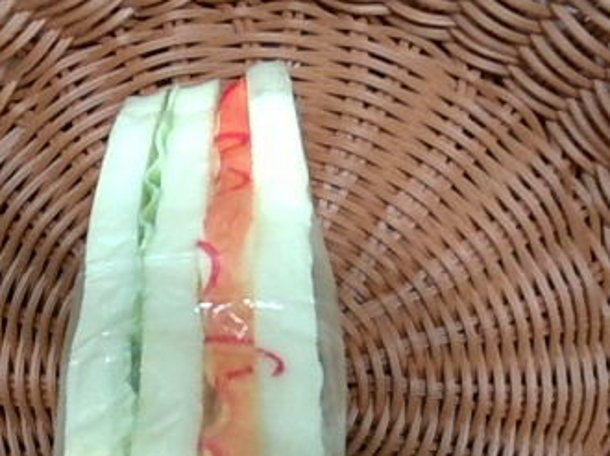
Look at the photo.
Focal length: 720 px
Compared with pixel (329, 298), is the sandwich at (195, 440) farther from the camera?
Answer:
No.
From the camera, how far is pixel (132, 71) in cm?
Answer:
Roughly 20.5cm.
How far from the camera would you say pixel (104, 41) is in cm?
Answer:
Roughly 20.5cm.
farther from camera: pixel (287, 314) than pixel (10, 427)?
Answer:
No.
Looking at this photo, is pixel (122, 26) farther from the camera than pixel (219, 255)?
Answer:
Yes.
